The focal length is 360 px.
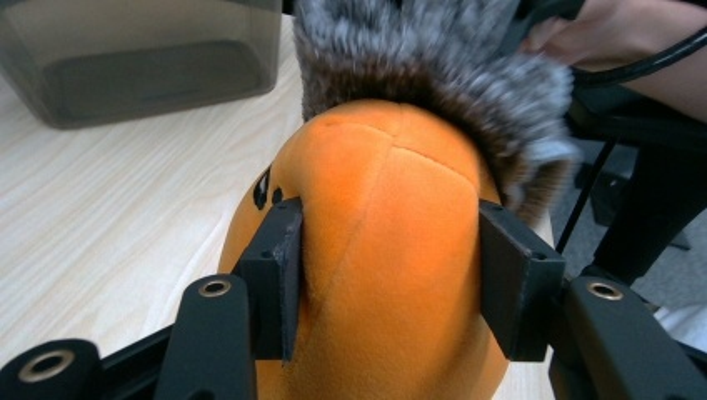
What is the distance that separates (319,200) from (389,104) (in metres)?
0.048

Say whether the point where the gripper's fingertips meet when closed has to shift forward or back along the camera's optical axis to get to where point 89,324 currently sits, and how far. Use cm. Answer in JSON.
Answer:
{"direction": "forward", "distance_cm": 7.4}

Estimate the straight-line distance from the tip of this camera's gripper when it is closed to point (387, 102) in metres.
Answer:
0.040

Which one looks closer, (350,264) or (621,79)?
(350,264)

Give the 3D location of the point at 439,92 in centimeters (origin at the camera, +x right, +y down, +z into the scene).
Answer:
(2.7, -3.4, 11.3)

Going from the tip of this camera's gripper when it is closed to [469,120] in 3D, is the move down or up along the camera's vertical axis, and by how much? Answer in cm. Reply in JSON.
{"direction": "up", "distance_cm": 3.2}

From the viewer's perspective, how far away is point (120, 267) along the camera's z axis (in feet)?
0.690

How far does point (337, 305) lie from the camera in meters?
0.078

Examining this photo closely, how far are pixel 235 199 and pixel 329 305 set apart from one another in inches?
7.65

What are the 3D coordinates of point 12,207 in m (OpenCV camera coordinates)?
(-0.218, 0.005, 0.229)

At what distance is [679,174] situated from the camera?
14.43 inches

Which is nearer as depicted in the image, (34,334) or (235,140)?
(34,334)

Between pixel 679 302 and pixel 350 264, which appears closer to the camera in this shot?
pixel 350 264

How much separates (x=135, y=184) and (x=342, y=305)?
0.234 meters

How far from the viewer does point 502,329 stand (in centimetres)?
7.8

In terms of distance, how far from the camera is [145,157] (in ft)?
0.894

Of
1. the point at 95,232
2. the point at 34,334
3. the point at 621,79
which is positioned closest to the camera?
the point at 34,334

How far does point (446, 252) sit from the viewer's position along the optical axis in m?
0.083

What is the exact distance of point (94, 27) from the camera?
0.243 m

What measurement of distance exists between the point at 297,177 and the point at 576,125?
0.322 metres

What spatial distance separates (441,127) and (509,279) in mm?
53

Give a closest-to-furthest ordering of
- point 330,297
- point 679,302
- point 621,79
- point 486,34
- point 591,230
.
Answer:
1. point 330,297
2. point 486,34
3. point 621,79
4. point 679,302
5. point 591,230

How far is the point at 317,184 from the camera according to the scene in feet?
0.284

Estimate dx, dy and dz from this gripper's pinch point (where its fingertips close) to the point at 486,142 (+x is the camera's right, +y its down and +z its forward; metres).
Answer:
(0.033, -0.026, 0.002)

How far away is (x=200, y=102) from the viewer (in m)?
0.320

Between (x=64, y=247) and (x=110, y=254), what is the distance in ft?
0.091

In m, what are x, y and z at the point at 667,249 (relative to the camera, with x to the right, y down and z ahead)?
(1.016, 0.158, 1.160)
